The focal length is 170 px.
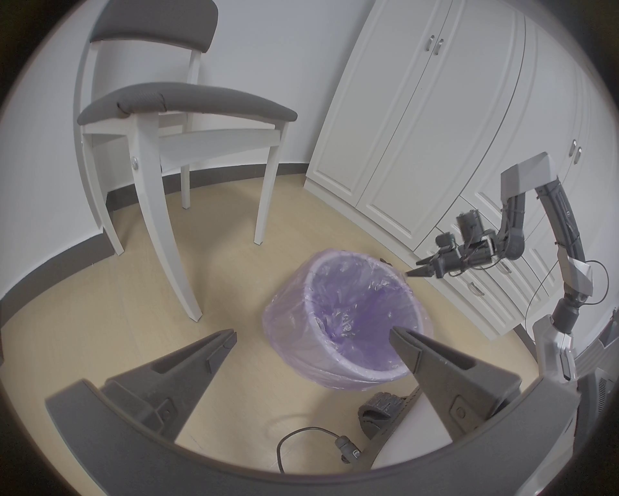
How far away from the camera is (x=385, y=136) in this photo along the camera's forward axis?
670 millimetres

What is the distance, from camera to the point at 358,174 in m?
0.84

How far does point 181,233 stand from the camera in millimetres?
508

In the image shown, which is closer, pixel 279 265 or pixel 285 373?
pixel 285 373

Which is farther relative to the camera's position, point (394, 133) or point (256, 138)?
point (394, 133)

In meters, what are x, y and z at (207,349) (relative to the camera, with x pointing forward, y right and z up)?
(0.065, -0.049, -0.048)

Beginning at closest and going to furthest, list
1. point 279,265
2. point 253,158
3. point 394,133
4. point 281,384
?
point 281,384 → point 279,265 → point 394,133 → point 253,158

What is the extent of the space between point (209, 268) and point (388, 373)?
0.51 meters

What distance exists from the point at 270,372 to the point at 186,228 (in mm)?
553

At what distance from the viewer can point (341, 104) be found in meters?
0.72

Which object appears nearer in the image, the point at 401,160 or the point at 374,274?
the point at 374,274

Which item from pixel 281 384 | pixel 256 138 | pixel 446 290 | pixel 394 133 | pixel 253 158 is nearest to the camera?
pixel 256 138

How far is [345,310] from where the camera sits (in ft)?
1.30

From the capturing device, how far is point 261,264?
1.788 feet

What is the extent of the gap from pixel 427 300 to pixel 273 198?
0.95 m

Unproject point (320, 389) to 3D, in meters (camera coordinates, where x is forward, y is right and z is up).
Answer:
(0.324, 0.027, -0.333)

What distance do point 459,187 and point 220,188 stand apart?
1154mm

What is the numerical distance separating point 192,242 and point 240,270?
0.20 meters

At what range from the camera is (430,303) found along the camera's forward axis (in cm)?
68.4

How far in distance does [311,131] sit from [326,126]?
30.3cm

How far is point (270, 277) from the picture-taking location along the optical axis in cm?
51.7

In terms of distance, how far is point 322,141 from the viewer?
88.1 centimetres

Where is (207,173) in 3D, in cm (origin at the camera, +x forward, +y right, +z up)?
(72.8, -52.1, 38.6)
